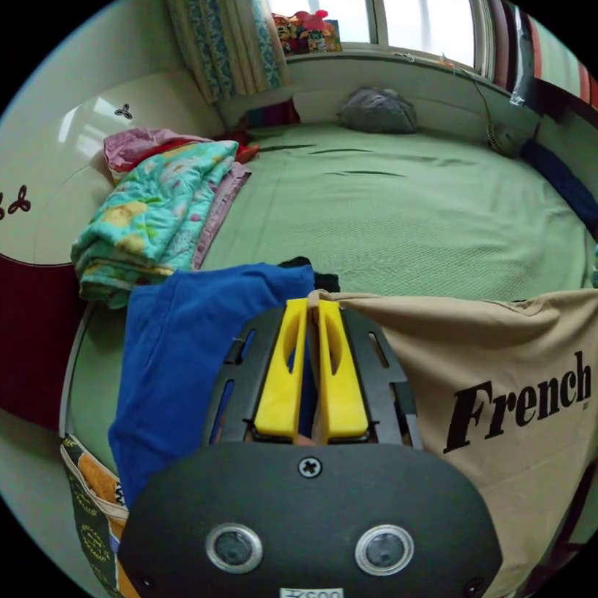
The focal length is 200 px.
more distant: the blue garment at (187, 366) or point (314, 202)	point (314, 202)
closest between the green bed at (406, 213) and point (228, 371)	point (228, 371)
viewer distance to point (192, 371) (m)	0.19
